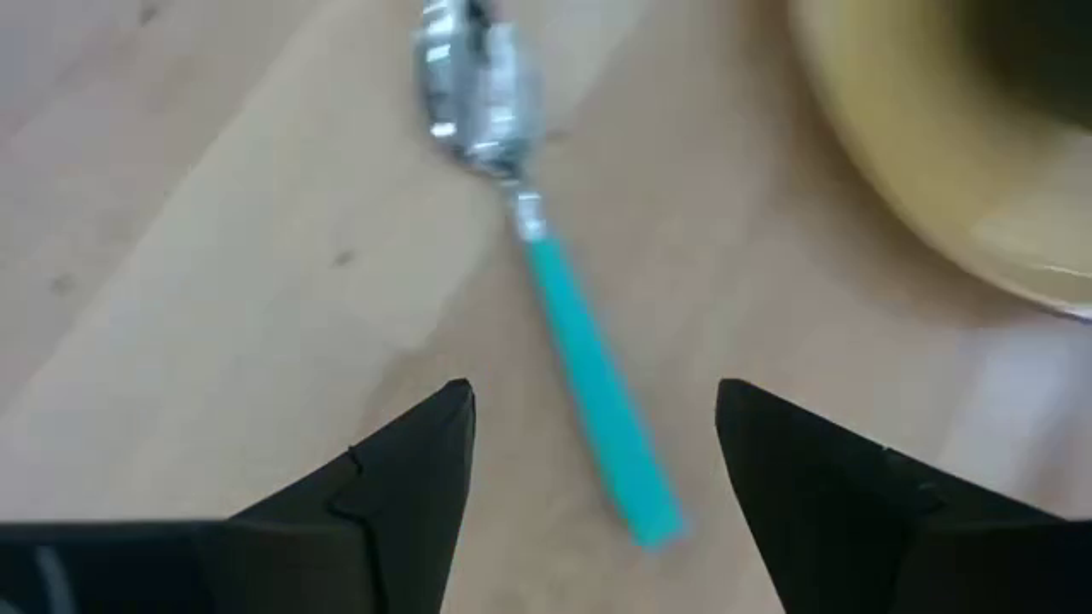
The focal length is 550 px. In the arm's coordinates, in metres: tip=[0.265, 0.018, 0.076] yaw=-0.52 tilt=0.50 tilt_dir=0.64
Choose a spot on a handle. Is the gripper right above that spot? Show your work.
Handle: at (594, 401)
Spot straight below the gripper: (525, 392)
Gap right in the picture ~ 0.024 m
Gap up in the picture ~ -0.004 m
Picture right, in the arm's axes = (cos(yaw), sin(yaw)) = (cos(-0.52), sin(-0.52)) = (0.868, -0.497)
Picture up, in the arm's axes = (-sin(yaw), cos(yaw)) = (0.497, 0.868)
Move = gap right * picture right + gap up * picture up = 0.024 * (0.868, -0.497) + (-0.004) * (0.497, 0.868) = (0.019, -0.015) m
New position = tip + move = (0.265, 0.018) + (0.019, -0.015) = (0.284, 0.003) m
Length of the move = sqrt(0.019**2 + (-0.015)**2) = 0.024 m
Lined up (within 0.02 m)? 0.024 >= 0.02, so no
